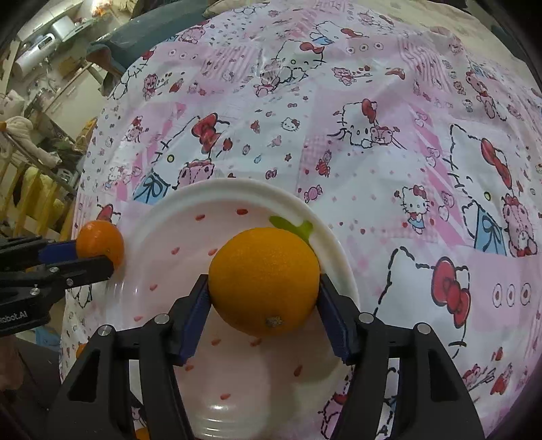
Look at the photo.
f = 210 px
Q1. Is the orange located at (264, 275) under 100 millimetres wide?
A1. yes

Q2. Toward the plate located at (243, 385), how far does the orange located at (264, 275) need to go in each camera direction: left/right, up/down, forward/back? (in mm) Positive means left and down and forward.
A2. [+14, +90, +21]

